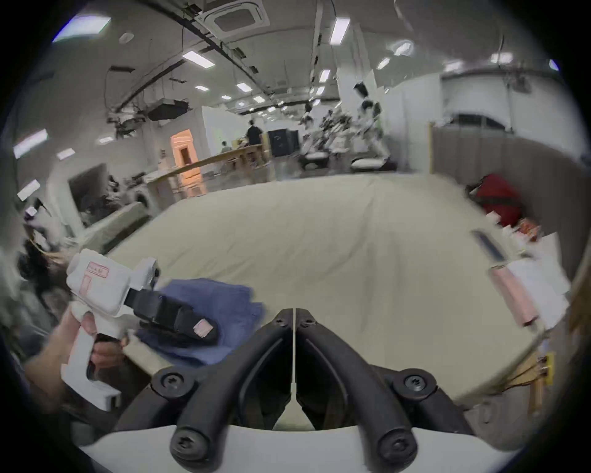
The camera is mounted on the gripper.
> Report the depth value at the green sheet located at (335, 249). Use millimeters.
387 mm or so.
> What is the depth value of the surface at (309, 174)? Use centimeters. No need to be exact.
Maybe 346 cm.
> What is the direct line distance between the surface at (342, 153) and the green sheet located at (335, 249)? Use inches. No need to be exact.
My estimate is 121 in.
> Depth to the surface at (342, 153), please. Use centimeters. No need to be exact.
I'd say 292 cm.
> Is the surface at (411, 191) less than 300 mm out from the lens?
No.
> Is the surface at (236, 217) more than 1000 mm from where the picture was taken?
No.
